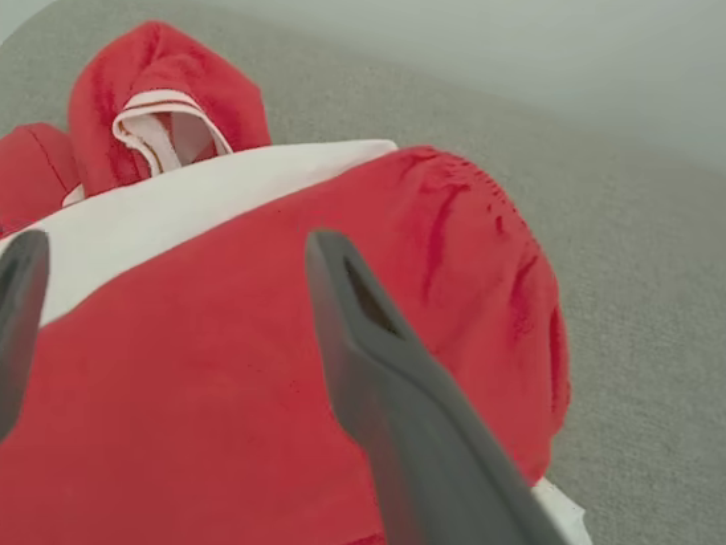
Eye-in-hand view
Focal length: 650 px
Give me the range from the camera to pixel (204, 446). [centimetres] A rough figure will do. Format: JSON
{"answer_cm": 19}
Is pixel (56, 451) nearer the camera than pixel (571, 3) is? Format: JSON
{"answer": true}
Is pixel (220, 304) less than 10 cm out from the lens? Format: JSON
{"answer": false}
